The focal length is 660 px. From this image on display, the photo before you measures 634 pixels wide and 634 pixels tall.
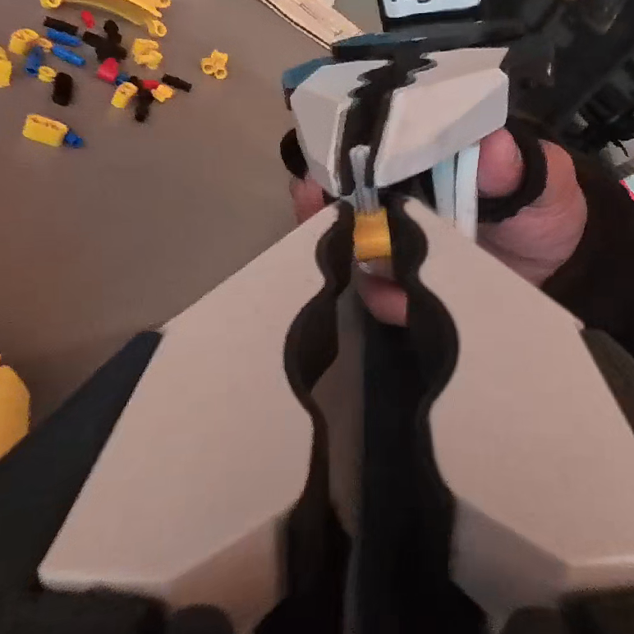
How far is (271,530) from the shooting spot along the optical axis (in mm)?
71

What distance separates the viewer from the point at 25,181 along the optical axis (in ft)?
0.870

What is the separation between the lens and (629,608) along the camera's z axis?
0.201 feet

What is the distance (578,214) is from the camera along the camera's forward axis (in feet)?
0.896

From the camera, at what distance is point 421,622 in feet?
0.646
